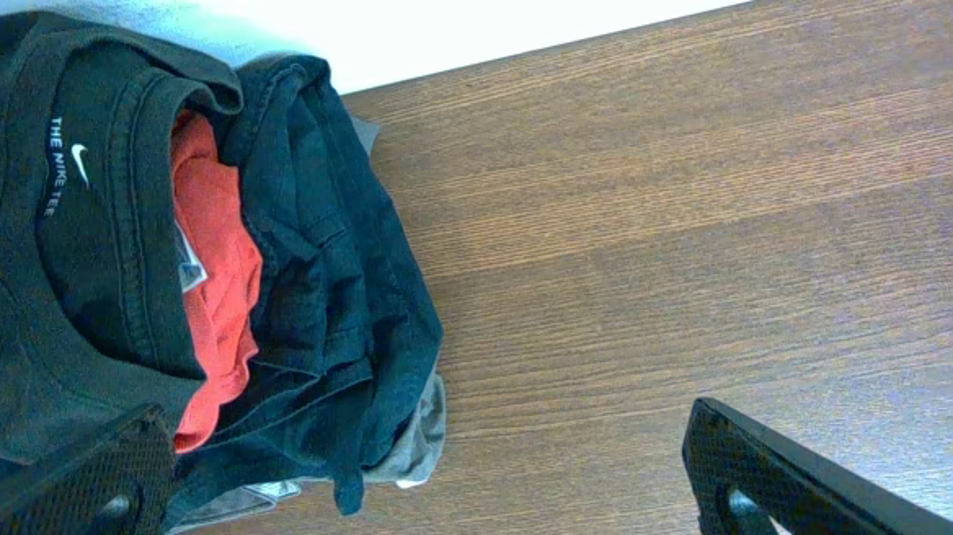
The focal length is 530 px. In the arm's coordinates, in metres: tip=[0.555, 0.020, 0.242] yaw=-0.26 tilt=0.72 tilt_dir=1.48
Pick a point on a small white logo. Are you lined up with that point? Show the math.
Small white logo: at (77, 149)
Where the gripper would land if it went straight down: (488, 392)
Error right in the image ≈ -0.165 m
Error up in the image ≈ 0.102 m
Image right, in the arm's axes = (cos(yaw), sin(yaw)) = (cos(-0.26), sin(-0.26)) = (0.966, -0.257)
Image up, in the arm's axes = (-sin(yaw), cos(yaw)) = (0.257, 0.966)
Move = error right * image right + error up * image up = -0.165 * (0.966, -0.257) + 0.102 * (0.257, 0.966) = (-0.133, 0.141) m
New position = tip + move = (0.555, 0.020) + (-0.133, 0.141) = (0.422, 0.161) m
Distance to move = sqrt((-0.133)^2 + 0.141^2) = 0.194 m
Lined up (within 0.02 m)? 0.194 >= 0.02, so no
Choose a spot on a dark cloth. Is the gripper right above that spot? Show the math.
Dark cloth: at (345, 320)
Where the gripper would land if it went straight down: (488, 392)
Error right in the image ≈ -0.074 m
Error up in the image ≈ 0.039 m
Image right, in the arm's axes = (cos(yaw), sin(yaw)) = (cos(-0.26), sin(-0.26)) = (0.966, -0.257)
Image up, in the arm's axes = (-sin(yaw), cos(yaw)) = (0.257, 0.966)
Move = error right * image right + error up * image up = -0.074 * (0.966, -0.257) + 0.039 * (0.257, 0.966) = (-0.061, 0.057) m
New position = tip + move = (0.555, 0.020) + (-0.061, 0.057) = (0.494, 0.077) m
Distance to move = sqrt((-0.061)^2 + 0.057^2) = 0.083 m
Lined up (within 0.02 m)? 0.083 >= 0.02, so no
